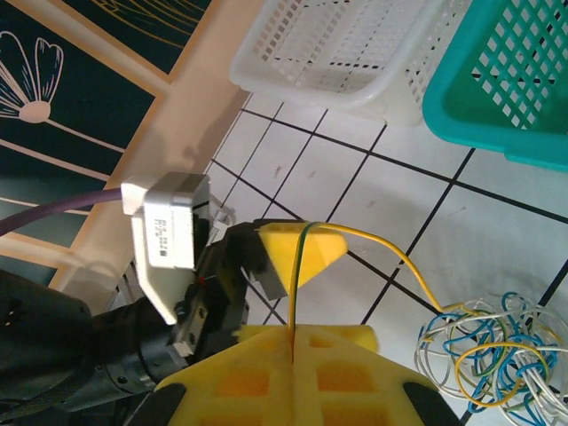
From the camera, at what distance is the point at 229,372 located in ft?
0.231

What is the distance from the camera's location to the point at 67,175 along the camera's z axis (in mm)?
572

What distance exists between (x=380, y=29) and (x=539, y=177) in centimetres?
26.6

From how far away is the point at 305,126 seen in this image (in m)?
0.464

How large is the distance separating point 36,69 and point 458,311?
610 millimetres

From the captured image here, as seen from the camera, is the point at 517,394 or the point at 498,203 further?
the point at 498,203

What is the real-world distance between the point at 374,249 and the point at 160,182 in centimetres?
21.3

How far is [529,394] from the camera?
8.40 inches

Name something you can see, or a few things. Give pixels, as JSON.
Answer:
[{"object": "yellow wire", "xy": [397, 249]}]

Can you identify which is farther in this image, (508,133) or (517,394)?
(517,394)

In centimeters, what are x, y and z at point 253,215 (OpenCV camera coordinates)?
(-4.1, -0.2, 47.2)

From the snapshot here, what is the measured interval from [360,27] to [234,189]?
277 millimetres

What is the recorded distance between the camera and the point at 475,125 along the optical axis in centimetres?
18.9

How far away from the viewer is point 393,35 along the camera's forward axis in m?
0.399

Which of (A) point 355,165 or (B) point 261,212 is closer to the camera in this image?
(A) point 355,165

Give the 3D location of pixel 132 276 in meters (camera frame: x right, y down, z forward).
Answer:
(-0.286, 0.113, 0.662)

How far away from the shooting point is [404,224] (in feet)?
1.033

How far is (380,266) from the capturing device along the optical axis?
1.037 feet
